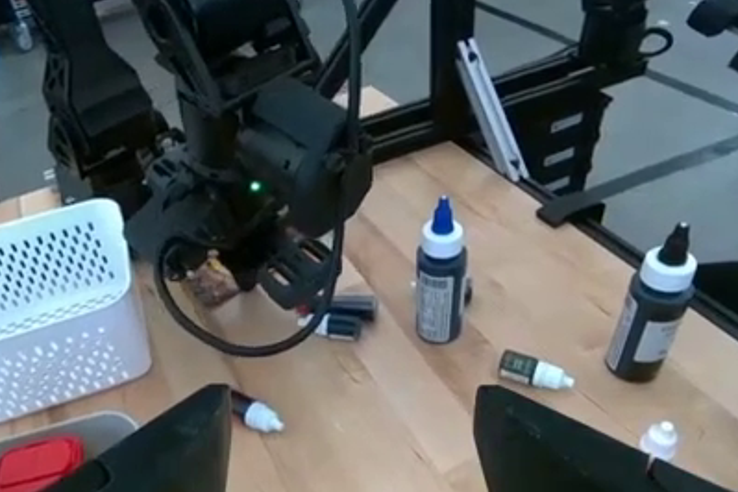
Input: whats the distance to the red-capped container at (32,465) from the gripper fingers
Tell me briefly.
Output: It measures 26.5 centimeters.
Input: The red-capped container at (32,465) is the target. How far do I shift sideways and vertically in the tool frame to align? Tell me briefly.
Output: Go 15.4 centimeters left and 12.9 centimeters down.
